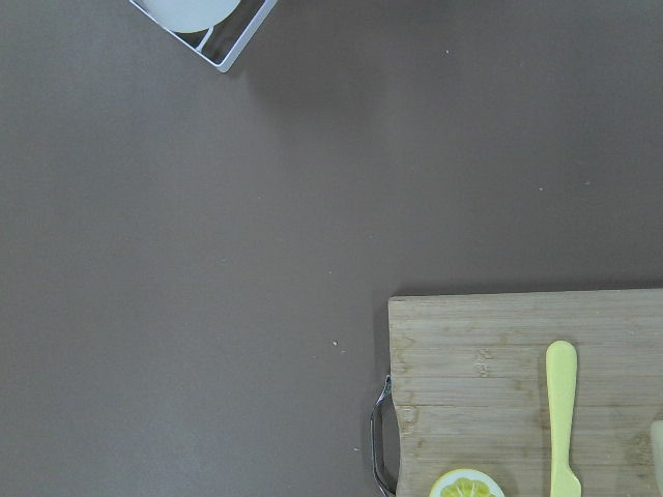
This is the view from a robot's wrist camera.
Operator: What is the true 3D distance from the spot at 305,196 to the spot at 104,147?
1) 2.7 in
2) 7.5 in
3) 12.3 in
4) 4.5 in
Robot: 2
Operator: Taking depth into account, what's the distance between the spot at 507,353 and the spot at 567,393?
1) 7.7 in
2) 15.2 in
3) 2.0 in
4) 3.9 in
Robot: 3
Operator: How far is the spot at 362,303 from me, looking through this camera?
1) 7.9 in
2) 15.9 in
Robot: 2
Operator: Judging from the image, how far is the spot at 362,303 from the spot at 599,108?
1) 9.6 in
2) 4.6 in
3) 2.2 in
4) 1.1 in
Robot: 1
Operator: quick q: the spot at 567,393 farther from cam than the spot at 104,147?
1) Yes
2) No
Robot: 2
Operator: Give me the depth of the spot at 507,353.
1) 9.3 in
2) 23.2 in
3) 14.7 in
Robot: 3
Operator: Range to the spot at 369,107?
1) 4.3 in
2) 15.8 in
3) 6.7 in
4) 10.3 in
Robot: 2
